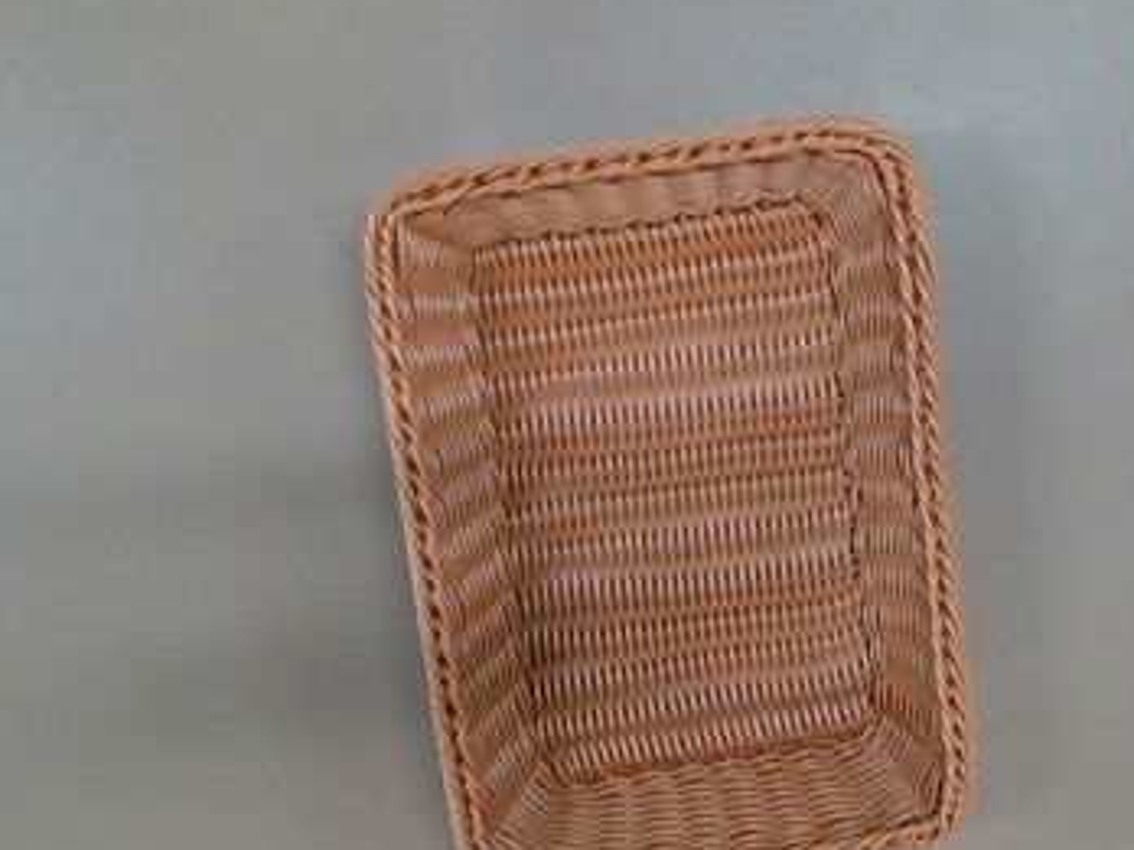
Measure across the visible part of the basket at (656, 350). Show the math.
Actual span ≈ 24.1 cm
Edge pixels: (407, 547), (947, 476)
Span in the image = √((947 − 407)² + (547 − 476)²) = 545 px
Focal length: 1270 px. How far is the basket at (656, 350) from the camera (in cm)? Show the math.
Depth = focal length × actual span ÷ span in the image = 1270 × 24.1 ÷ 545 = 56.2 cm
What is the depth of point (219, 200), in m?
0.593
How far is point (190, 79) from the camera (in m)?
0.585
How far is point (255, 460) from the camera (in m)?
0.610
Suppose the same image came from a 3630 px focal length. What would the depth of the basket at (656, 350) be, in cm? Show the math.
Depth = focal length × actual span ÷ span in the image = 3630 × 24.1 ÷ 545 = 160.5 cm
